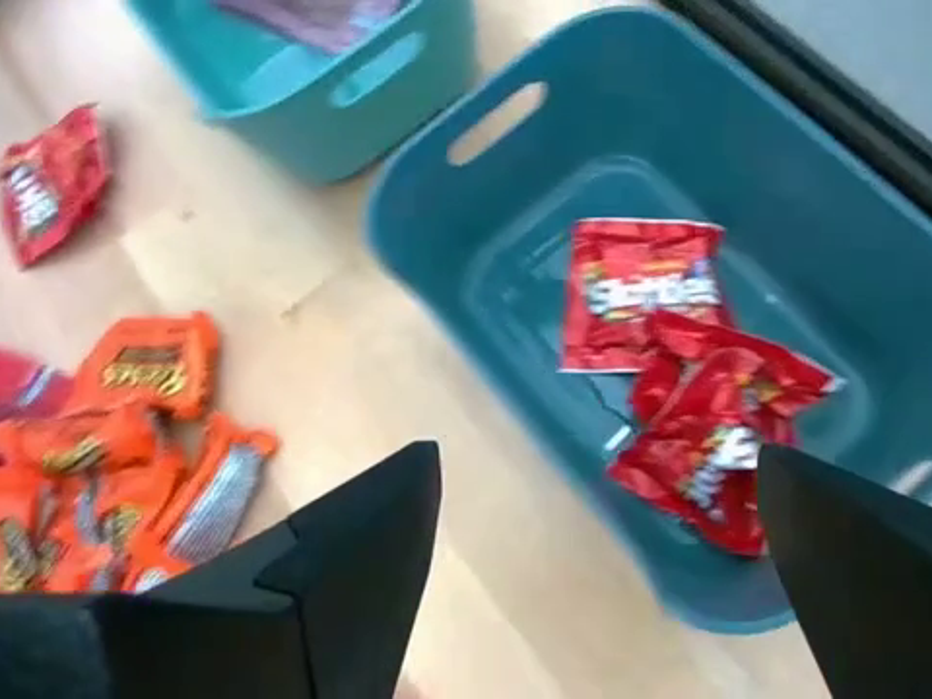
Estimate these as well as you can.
Question: Is the orange packet at (148, 366) leftward or rightward of the gripper?
Answer: Left.

Question: Report the distance the orange packet at (148, 366) lies ahead of the fingertips along the gripper's heading.
Answer: 175 millimetres.

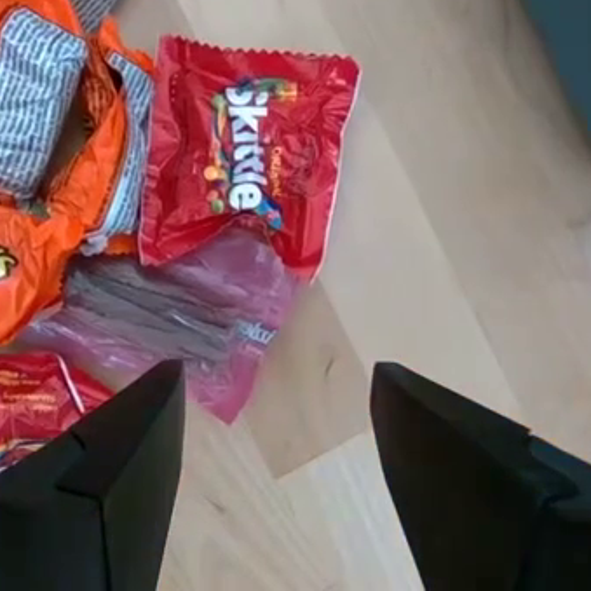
Question: Is the red packet at (25, 396) leftward or rightward of the gripper?
Answer: Left.

Question: Report the distance the red packet at (25, 396) lies ahead of the fingertips along the gripper's heading.
Answer: 65 millimetres.

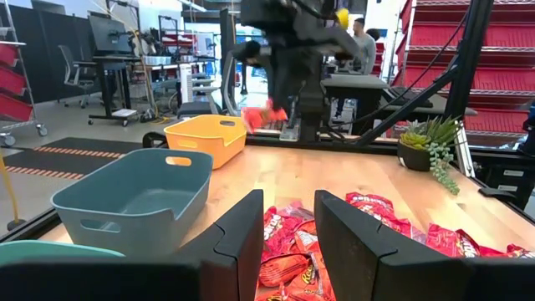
Question: Is the smooth teal plastic bin at (136, 225) leftward or rightward of the gripper?
Answer: Left.

Question: Report the distance the smooth teal plastic bin at (136, 225) lies ahead of the fingertips along the gripper's heading.
Answer: 143 millimetres.

